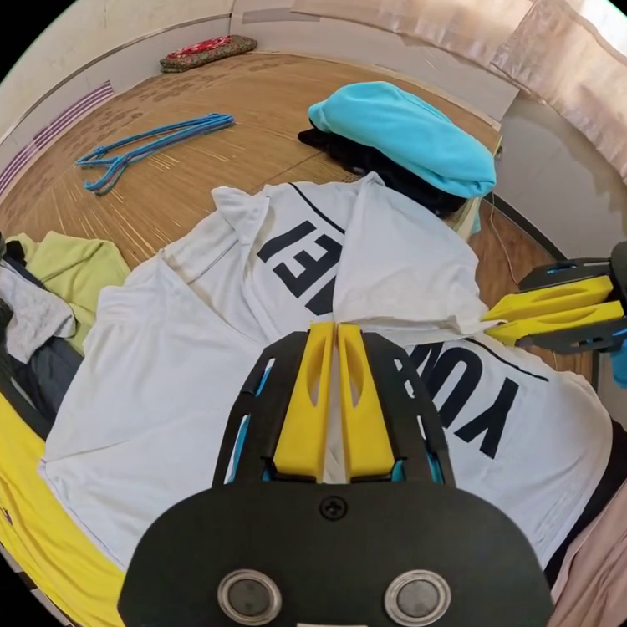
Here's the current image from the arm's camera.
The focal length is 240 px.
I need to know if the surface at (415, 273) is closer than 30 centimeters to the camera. Yes.
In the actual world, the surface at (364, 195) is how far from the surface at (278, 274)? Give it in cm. Just about 15.5 centimeters.
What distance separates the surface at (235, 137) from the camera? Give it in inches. Around 15.6 inches.
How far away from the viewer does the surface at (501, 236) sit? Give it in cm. It's about 109.1 centimeters away.
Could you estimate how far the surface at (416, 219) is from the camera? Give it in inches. The surface at (416, 219) sits about 11.2 inches away.
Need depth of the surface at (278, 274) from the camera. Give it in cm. 24.9 centimeters from the camera.
